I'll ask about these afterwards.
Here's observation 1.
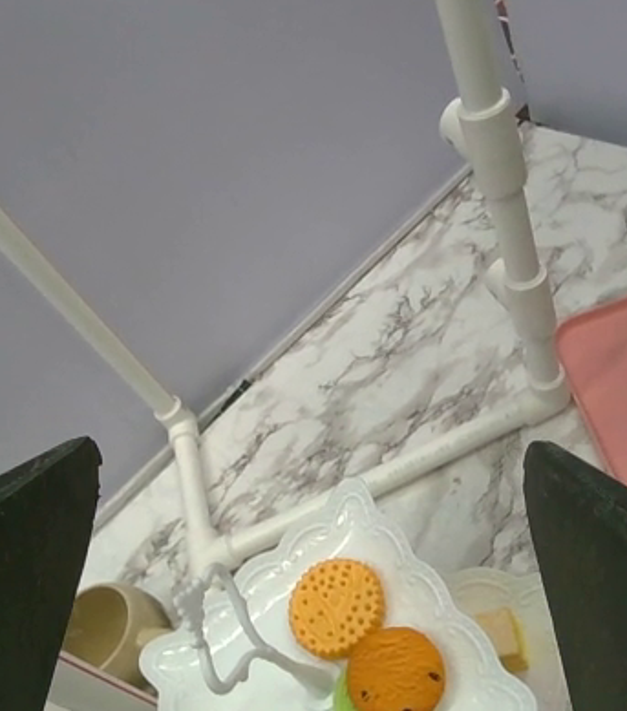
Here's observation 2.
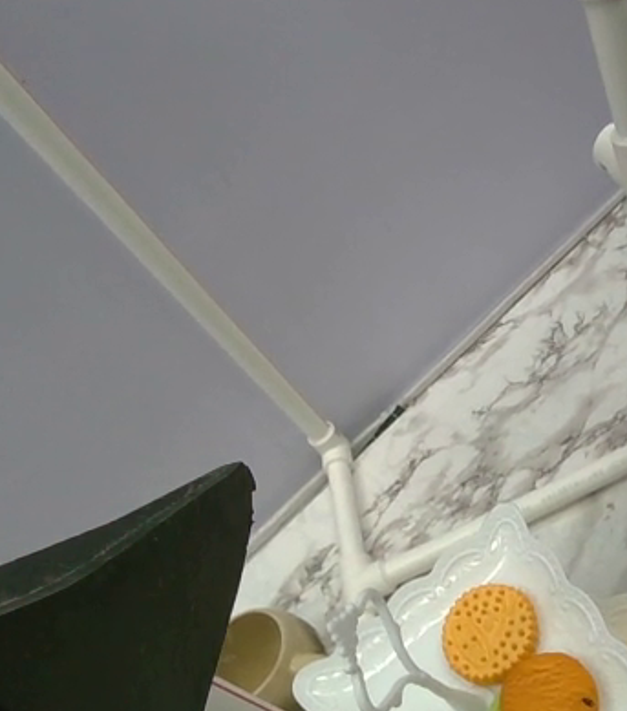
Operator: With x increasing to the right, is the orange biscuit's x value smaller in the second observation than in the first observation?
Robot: no
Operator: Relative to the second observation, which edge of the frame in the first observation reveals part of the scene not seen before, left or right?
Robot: right
